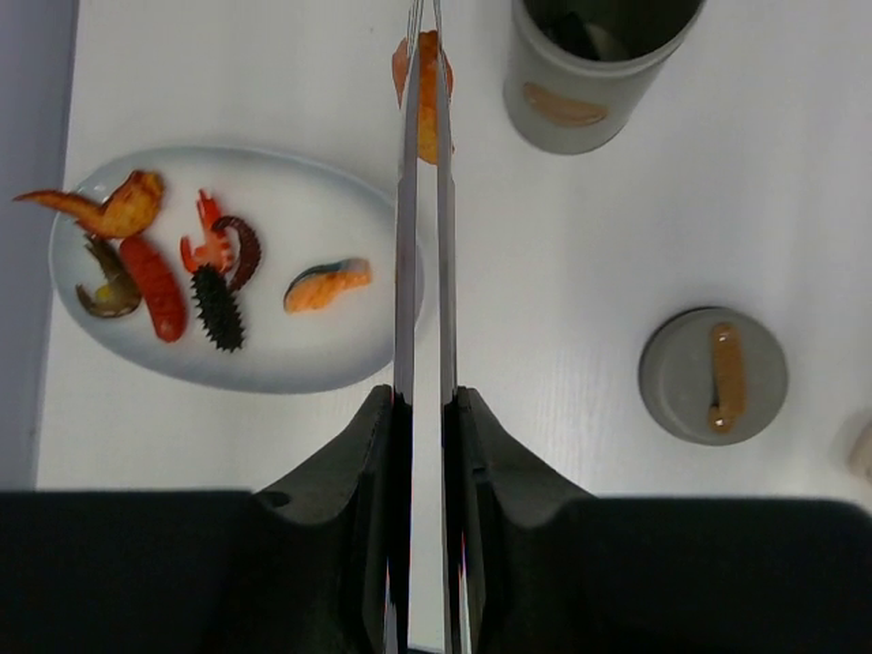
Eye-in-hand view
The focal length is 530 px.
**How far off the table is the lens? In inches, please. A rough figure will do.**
17 inches

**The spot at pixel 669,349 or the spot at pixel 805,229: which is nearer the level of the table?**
the spot at pixel 805,229

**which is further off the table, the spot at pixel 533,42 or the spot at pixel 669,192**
the spot at pixel 533,42

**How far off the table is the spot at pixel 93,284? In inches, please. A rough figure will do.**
1 inch

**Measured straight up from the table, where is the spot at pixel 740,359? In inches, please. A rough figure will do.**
1 inch

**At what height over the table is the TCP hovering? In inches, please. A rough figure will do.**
12 inches

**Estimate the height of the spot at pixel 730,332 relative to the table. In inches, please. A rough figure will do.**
1 inch

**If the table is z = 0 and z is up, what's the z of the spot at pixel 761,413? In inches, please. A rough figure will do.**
1 inch

